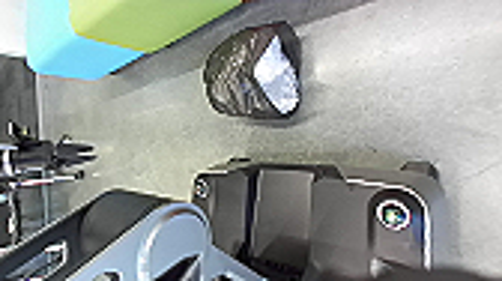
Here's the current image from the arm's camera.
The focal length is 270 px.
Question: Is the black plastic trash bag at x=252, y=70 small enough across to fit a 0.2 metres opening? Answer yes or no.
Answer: No.

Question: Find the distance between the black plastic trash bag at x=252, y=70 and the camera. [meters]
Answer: ~0.795 metres.

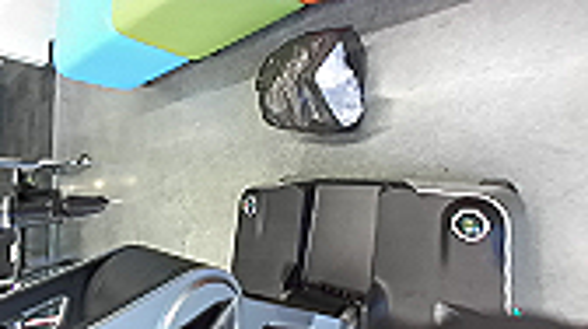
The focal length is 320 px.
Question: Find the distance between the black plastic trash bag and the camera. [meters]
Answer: ~0.869 metres.

